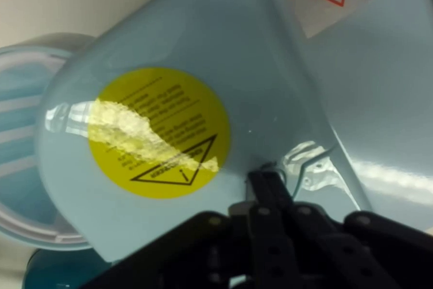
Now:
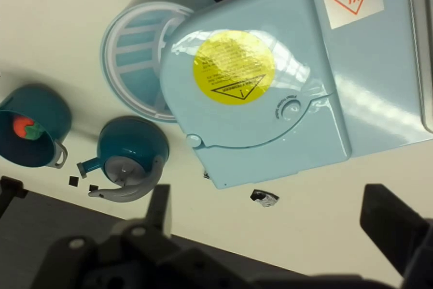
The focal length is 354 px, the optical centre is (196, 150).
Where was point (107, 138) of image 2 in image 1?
[35, 273]
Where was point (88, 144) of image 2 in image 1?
[12, 286]
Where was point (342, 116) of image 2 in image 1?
[359, 183]
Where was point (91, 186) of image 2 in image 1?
out of view
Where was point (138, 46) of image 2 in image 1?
[11, 133]
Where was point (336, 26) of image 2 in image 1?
[313, 32]
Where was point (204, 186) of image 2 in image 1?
out of view
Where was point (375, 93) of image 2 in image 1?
[402, 134]
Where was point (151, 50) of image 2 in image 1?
[32, 138]
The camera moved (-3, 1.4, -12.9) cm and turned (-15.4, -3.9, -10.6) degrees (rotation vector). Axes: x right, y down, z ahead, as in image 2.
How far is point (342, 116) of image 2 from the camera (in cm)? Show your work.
Same point in image 1: (359, 183)
Lens distortion: small
Without the rotation = (359, 183) rotated by (15.4, 3.9, 10.6) degrees = (389, 120)
Parallax in x = 389 - 342 = 47 px
Pixels from centre = 389 - 196 = 193 px
Depth = (focal length * move right - pixels from centre * move ahead) / parallax = (354 * (-3) - 193 * (-12.9)) / 47 = (-1062 - (-2489.7)) / 47 = 1427.7 / 47 = 30.4 cm
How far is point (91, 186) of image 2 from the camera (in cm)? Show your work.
Same point in image 1: out of view, so can't triangulate
Depth by eye ≈ 71.6 cm
